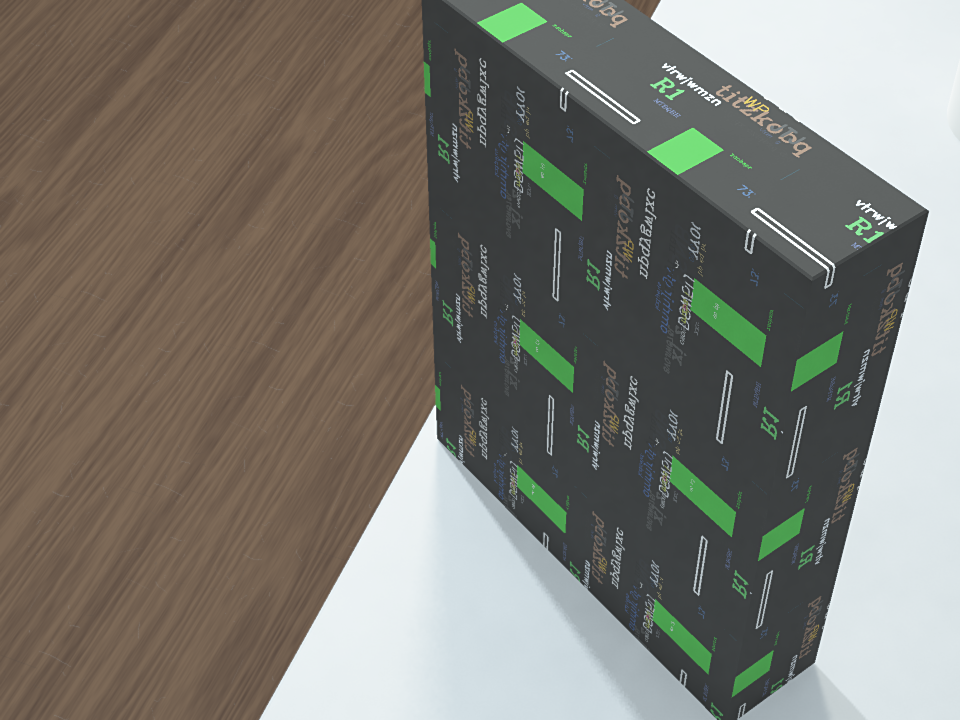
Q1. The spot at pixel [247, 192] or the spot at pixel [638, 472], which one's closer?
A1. The nearer to the camera, of the spot at pixel [638, 472] and the spot at pixel [247, 192], is the spot at pixel [638, 472].

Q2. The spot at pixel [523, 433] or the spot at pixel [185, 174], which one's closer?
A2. The nearer to the camera, of the spot at pixel [185, 174] and the spot at pixel [523, 433], is the spot at pixel [523, 433].

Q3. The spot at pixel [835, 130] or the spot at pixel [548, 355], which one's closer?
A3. The nearer to the camera, of the spot at pixel [548, 355] and the spot at pixel [835, 130], is the spot at pixel [548, 355].

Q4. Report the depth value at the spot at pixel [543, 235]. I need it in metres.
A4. From the lens, the spot at pixel [543, 235] is about 0.646 m away.

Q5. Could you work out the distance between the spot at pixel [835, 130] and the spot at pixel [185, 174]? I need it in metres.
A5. The spot at pixel [835, 130] and the spot at pixel [185, 174] are 1.503 m apart.

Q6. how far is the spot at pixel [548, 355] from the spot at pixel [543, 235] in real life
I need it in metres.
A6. distance from the spot at pixel [543, 235] to the spot at pixel [548, 355] is roughly 0.063 m

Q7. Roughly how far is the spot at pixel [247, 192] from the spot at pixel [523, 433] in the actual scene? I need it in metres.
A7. The spot at pixel [247, 192] and the spot at pixel [523, 433] sit about 1.641 m from each other.

